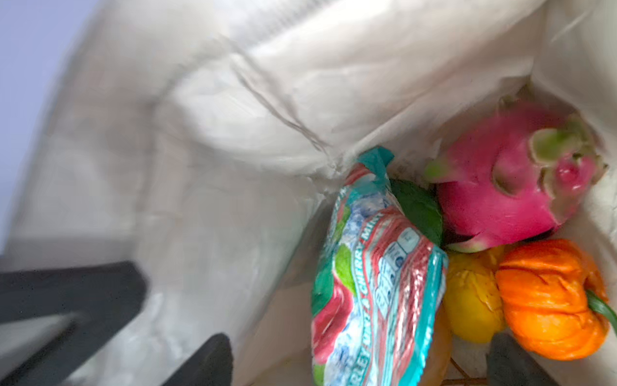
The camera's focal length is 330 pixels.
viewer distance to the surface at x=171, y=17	8.4 centimetres
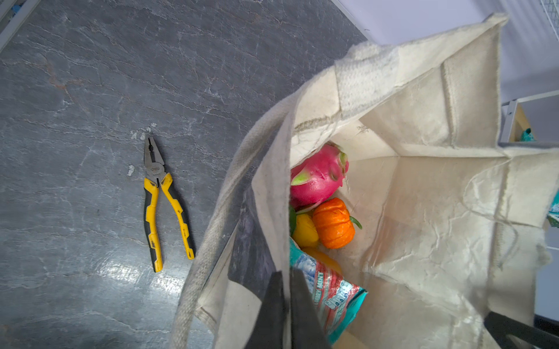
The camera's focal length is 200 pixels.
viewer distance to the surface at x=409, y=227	25.9 centimetres
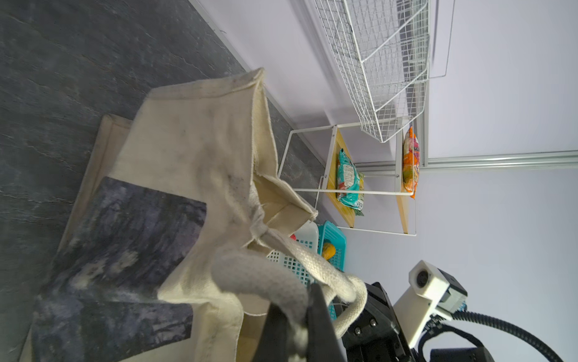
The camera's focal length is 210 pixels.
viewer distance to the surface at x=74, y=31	27.0 centimetres
